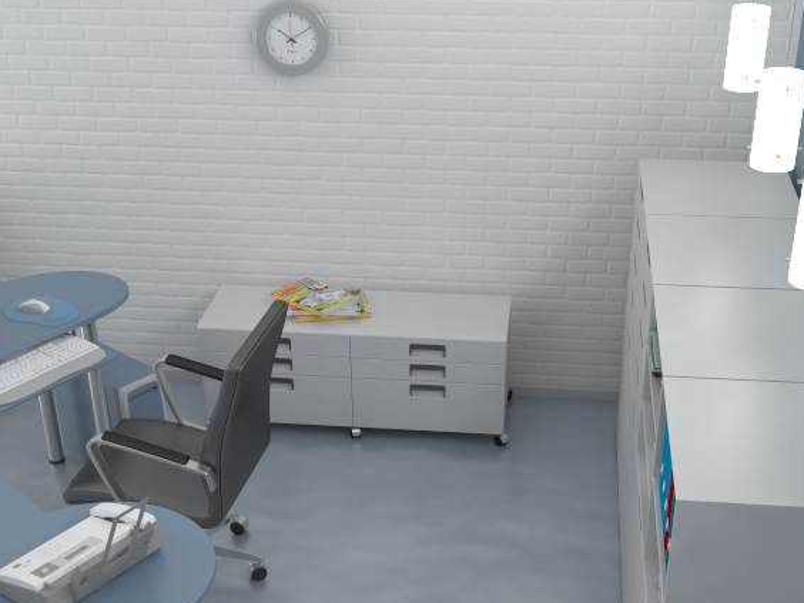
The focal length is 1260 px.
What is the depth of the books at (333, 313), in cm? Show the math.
Opposite edges: (296, 321), (367, 300)
Physical span: about 30.2 cm
Apparent span = sqrt((367 - 296)^2 + (321 - 300)^2) = 74 px
Depth = focal length * physical span / apparent span = 1260 * 30.2 / 74 = 514.2 cm
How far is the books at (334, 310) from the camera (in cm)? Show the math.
Opposite edges: (291, 307), (367, 302)
Physical span: about 30.9 cm
Apparent span = sqrt((367 - 291)^2 + (307 - 302)^2) = 76 px
Depth = focal length * physical span / apparent span = 1260 * 30.9 / 76 = 512.3 cm
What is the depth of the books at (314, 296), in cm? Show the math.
Opposite edges: (272, 297), (362, 293)
Physical span: about 36.5 cm
Apparent span = sqrt((362 - 272)^2 + (297 - 293)^2) = 90 px
Depth = focal length * physical span / apparent span = 1260 * 36.5 / 90 = 511.0 cm
